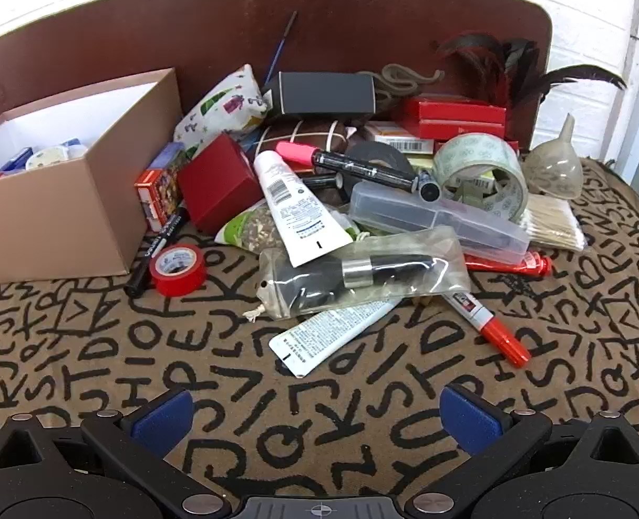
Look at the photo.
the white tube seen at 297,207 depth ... 31.6 cm.
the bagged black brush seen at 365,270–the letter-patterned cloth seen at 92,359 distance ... 21.9 cm.
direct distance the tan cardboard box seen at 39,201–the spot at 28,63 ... 35.0 cm.
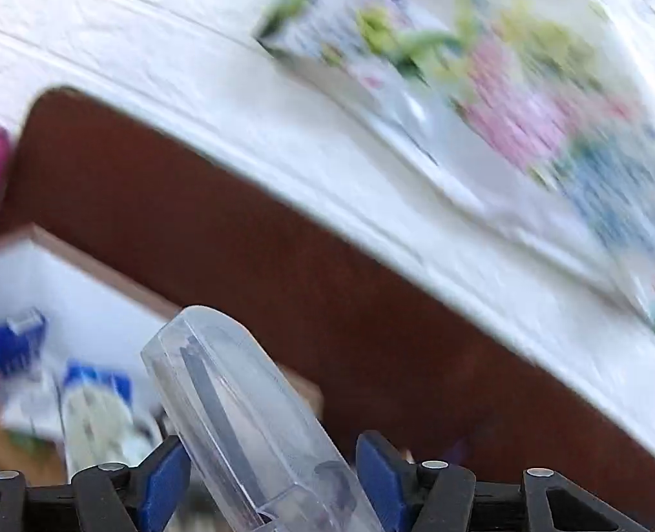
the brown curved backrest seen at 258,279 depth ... 40.2 cm.
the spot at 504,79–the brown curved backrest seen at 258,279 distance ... 25.6 cm.
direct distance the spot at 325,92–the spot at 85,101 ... 20.6 cm.
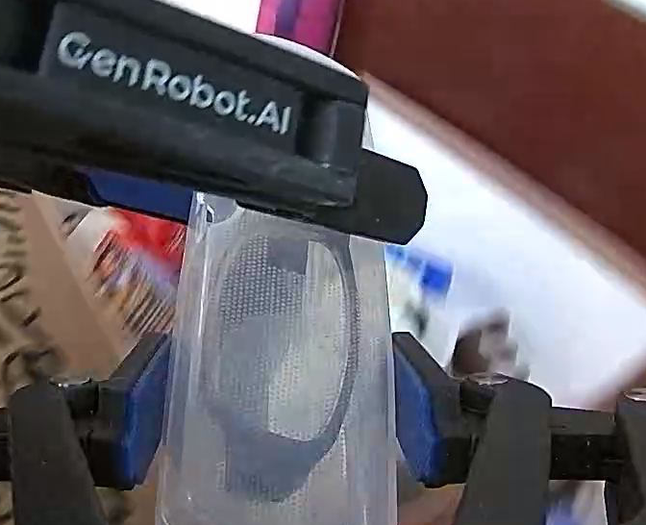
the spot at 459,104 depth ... 47.6 cm.
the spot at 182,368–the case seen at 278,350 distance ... 1.7 cm.
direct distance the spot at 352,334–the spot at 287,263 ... 1.7 cm.
